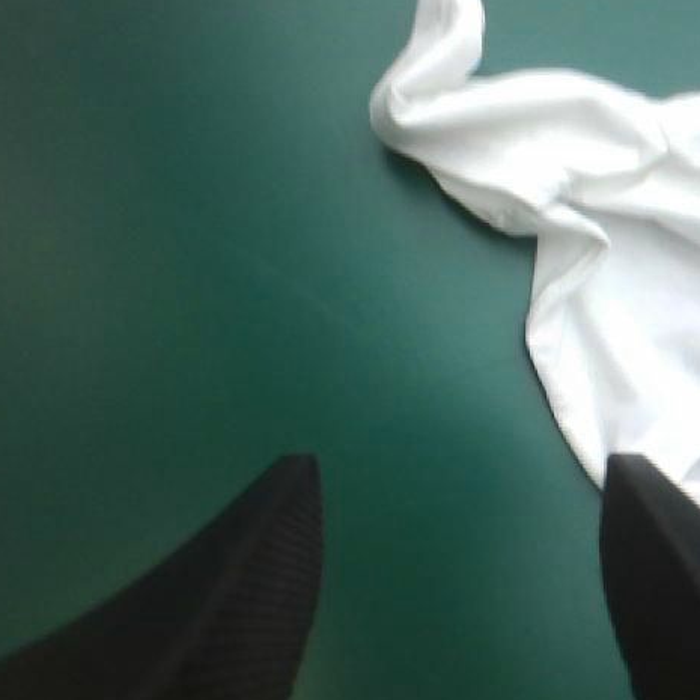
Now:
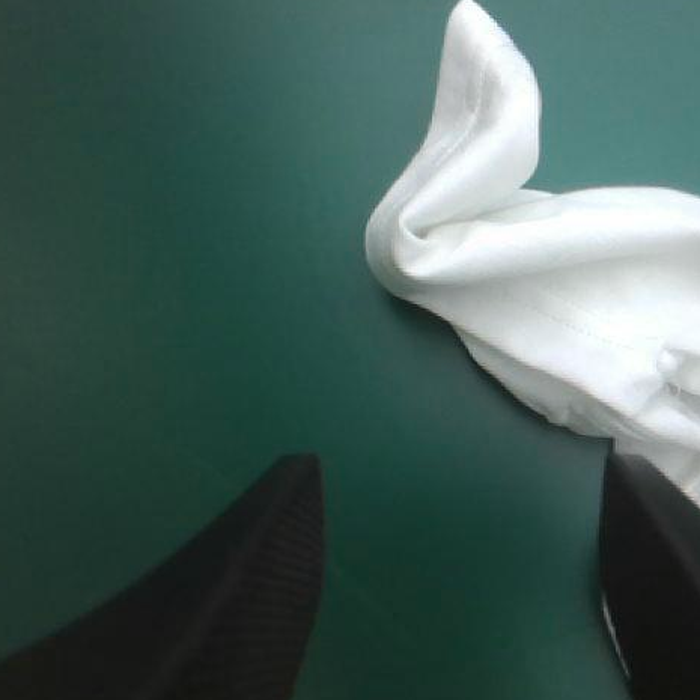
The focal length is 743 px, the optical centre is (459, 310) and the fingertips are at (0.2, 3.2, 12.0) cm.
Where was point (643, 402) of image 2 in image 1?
[549, 201]
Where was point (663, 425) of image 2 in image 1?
[561, 217]
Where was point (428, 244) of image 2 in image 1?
[410, 105]
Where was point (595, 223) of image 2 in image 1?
[518, 90]
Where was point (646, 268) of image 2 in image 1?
[553, 121]
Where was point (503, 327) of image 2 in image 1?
[460, 164]
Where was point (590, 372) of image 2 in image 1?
[515, 184]
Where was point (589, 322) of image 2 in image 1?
[515, 157]
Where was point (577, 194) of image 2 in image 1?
[507, 74]
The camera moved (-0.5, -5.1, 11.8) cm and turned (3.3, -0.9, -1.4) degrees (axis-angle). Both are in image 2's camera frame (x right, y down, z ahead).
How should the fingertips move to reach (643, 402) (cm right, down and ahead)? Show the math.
Match in image 1: (549, 201)
Lens distortion: small
Without the rotation = (549, 201) rotated by (-3.3, 0.9, 1.4) degrees = (562, 247)
Shift in y = 247 - 402 = -155 px
Pixels from centre = 247 - 310 = -63 px
Depth = (focal length · move down - pixels from centre · move ahead) / shift = (743 · (-5.1) - (-63) · 11.8) / (-155) = (-3789.3 - (-743.4)) / (-155) = -3045.9 / (-155) = 19.7 cm
Right of the camera = (x - centre x) · depth / focal length = (643 - 459) · 19.7 / 743 = 4.9 cm
Down from the camera = (y - centre y) · depth / focal length = (402 - 310) · 19.7 / 743 = 2.4 cm
From the fingertips = (right, down, depth) - fingertips = (4.9, 2.4, 19.7) - (0.2, 3.2, 12.0) = (4.7, -0.8, 7.7) cm
Is that point where the fingertips would close? no
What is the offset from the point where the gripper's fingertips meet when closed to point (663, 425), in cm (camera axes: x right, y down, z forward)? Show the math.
Match in image 1: (561, 217)
Lens distortion: small
Without the rotation = (561, 217) rotated by (-3.3, 0.9, 1.4) degrees = (574, 263)
Shift in y = 263 - 425 = -162 px
Pixels from centre = 263 - 310 = -47 px
Depth = (focal length · move down - pixels from centre · move ahead) / shift = (743 · (-5.1) - (-47) · 11.8) / (-162) = (-3789.3 - (-554.6)) / (-162) = -3234.7 / (-162) = 20.0 cm
Right of the camera = (x - centre x) · depth / focal length = (663 - 459) · 20.0 / 743 = 5.5 cm
Down from the camera = (y - centre y) · depth / focal length = (425 - 310) · 20.0 / 743 = 3.1 cm
From the fingertips = (right, down, depth) - fingertips = (5.5, 3.1, 20.0) - (0.2, 3.2, 12.0) = (5.3, -0.1, 8.0) cm
Is that point where the fingertips would close? no
